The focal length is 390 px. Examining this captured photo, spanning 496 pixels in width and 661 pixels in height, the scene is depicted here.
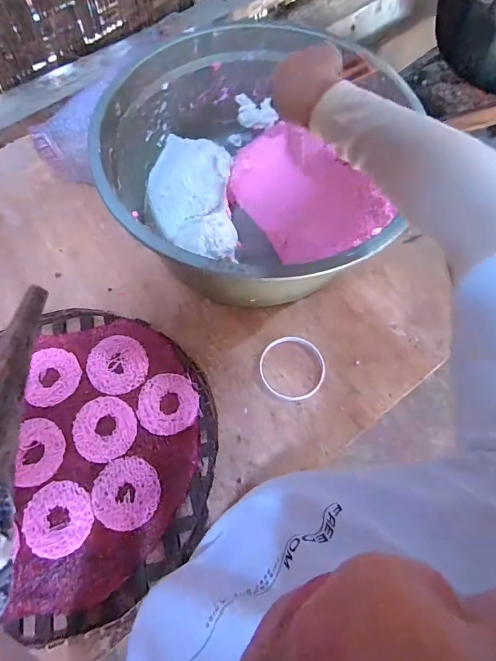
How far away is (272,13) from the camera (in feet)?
3.400

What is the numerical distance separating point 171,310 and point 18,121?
0.517 meters

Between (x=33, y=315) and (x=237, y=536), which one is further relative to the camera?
(x=237, y=536)

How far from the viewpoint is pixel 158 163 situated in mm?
627

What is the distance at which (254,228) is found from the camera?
65.9 centimetres

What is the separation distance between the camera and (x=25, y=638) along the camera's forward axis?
0.424 meters

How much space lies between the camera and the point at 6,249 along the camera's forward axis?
605mm

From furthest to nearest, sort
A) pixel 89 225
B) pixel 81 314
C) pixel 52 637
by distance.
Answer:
pixel 89 225 > pixel 81 314 > pixel 52 637

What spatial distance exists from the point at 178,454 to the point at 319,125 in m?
0.401

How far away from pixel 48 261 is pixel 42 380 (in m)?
0.195

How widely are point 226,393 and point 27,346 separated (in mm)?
343

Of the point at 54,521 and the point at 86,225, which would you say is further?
the point at 86,225

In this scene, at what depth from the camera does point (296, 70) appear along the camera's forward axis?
0.385 meters

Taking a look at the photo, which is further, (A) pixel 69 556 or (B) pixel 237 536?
(A) pixel 69 556

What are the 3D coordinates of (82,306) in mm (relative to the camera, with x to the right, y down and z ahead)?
(-243, -35, 567)

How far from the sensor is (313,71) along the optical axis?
1.242 ft

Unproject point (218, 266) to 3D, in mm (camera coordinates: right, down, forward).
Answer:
(-31, -67, 413)

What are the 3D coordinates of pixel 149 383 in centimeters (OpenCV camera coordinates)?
(-13.2, 7.0, 52.3)

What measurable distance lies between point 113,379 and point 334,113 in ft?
1.325

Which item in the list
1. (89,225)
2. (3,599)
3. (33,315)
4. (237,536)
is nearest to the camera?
(3,599)

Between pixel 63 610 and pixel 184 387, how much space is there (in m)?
0.283

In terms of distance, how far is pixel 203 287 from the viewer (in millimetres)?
588

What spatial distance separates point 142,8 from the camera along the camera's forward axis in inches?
31.94
